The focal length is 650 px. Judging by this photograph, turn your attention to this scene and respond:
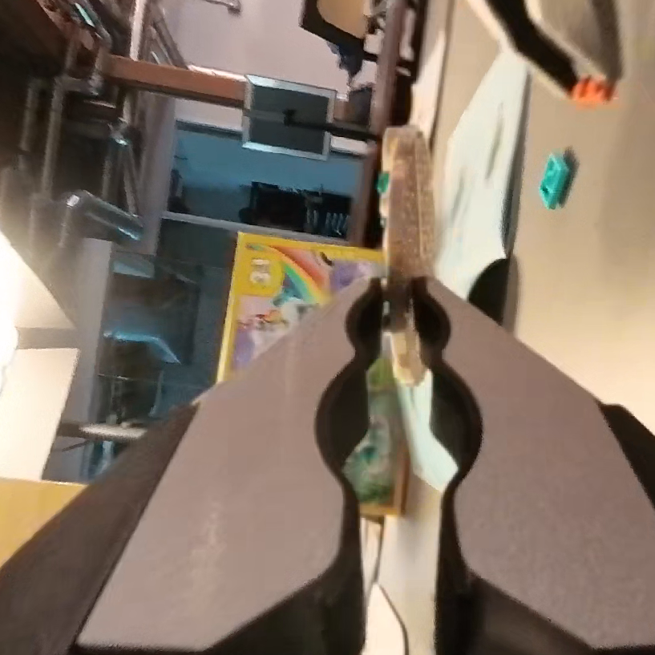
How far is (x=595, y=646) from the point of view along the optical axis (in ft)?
0.197

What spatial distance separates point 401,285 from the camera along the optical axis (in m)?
0.136

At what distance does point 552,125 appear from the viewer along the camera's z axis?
255mm

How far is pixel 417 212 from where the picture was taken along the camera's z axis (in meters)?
0.140

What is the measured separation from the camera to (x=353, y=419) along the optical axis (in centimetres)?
10.4

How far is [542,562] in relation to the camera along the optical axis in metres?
0.069

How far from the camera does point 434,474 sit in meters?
0.364

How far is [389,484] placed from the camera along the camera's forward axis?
1.523ft
